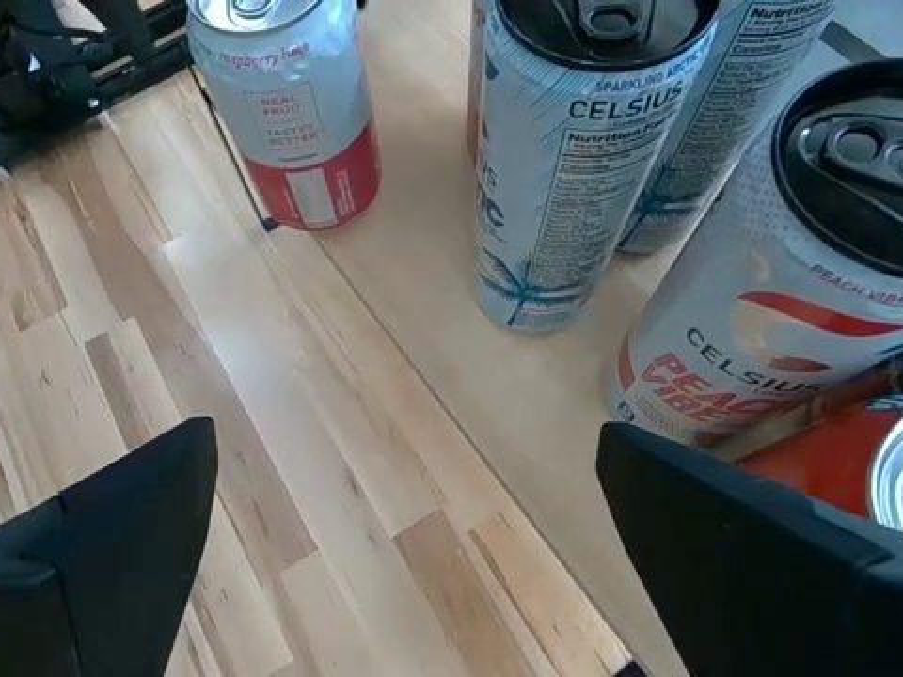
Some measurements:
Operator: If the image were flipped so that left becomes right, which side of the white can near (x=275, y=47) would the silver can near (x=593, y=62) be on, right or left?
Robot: Left.
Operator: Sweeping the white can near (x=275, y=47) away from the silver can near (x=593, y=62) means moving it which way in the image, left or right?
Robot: Left.
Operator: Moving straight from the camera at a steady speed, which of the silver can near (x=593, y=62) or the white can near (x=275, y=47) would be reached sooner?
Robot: The silver can.
